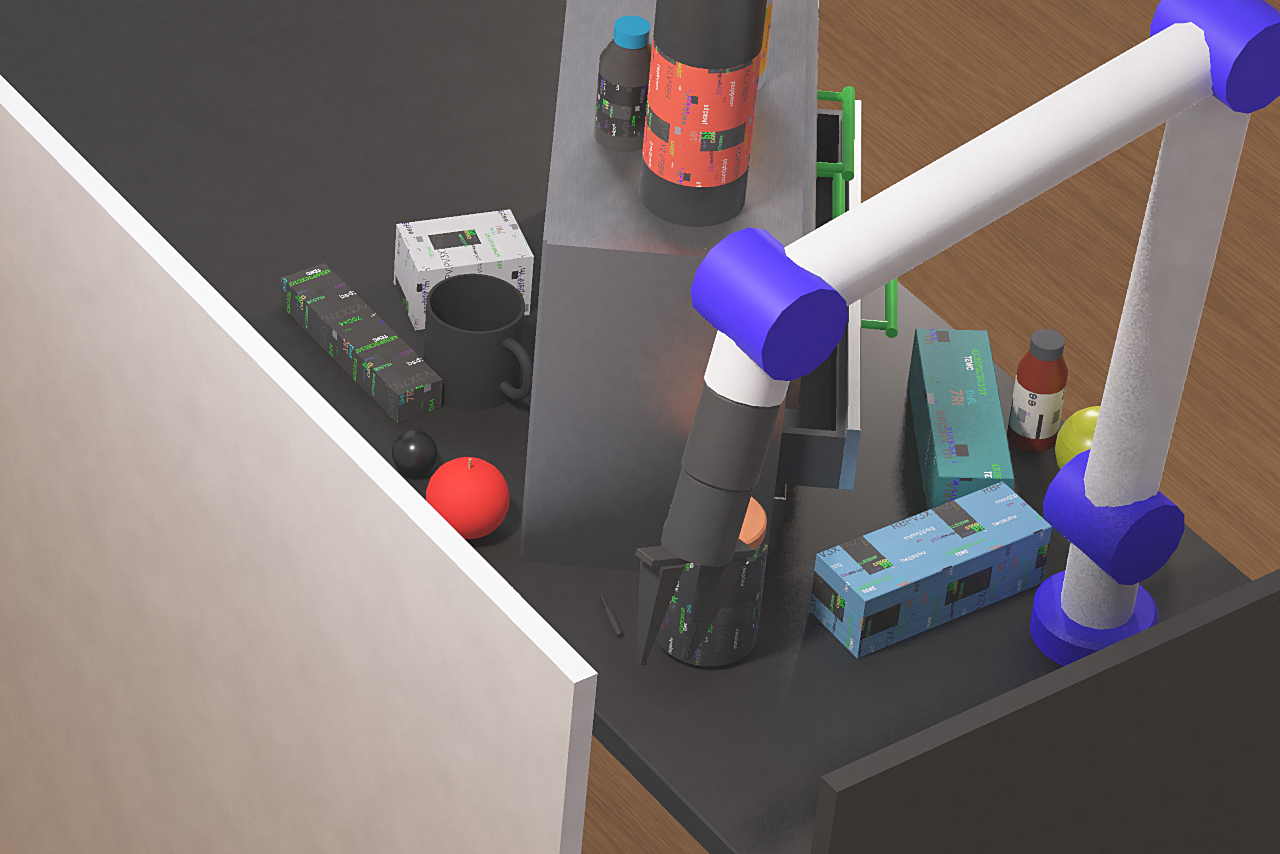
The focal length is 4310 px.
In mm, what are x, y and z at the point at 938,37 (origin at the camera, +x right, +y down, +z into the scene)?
(398, -519, 5745)

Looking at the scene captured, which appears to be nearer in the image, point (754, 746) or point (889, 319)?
point (754, 746)

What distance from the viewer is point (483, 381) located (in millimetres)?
3836

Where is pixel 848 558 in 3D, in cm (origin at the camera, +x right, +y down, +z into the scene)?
(17.6, 11.1, 363.3)

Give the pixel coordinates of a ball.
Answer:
(414,452)

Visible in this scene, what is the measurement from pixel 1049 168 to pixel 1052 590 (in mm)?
539

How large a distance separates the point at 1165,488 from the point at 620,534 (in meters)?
1.499

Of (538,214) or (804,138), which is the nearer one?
(804,138)

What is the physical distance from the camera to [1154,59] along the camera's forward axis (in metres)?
3.272

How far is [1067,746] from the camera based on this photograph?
342.2 cm

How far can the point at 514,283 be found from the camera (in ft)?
12.930

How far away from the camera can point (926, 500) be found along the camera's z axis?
379.6cm

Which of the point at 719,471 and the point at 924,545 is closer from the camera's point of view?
the point at 719,471

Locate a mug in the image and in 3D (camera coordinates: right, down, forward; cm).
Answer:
[477, 341], at (-14.3, -7.5, 380.6)

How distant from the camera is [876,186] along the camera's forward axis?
5.467 m

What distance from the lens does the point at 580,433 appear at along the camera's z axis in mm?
3608

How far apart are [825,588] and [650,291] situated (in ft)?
1.033

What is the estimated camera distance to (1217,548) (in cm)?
495.6

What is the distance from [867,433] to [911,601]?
0.921 feet
